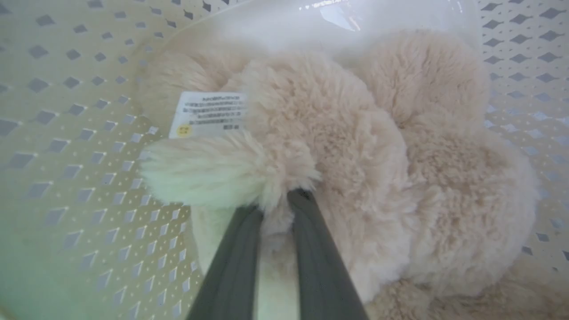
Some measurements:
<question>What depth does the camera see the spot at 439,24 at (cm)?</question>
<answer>Approx. 15.6 centimetres.</answer>
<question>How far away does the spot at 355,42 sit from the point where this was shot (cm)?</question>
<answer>Approx. 16.4 centimetres.</answer>
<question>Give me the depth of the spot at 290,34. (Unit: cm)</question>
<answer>Approx. 16.2 centimetres.</answer>
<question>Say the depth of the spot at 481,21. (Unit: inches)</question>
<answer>Approx. 5.8 inches.</answer>
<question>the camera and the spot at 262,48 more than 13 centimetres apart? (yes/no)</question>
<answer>Yes.</answer>
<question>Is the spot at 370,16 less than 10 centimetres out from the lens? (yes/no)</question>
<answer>No.</answer>
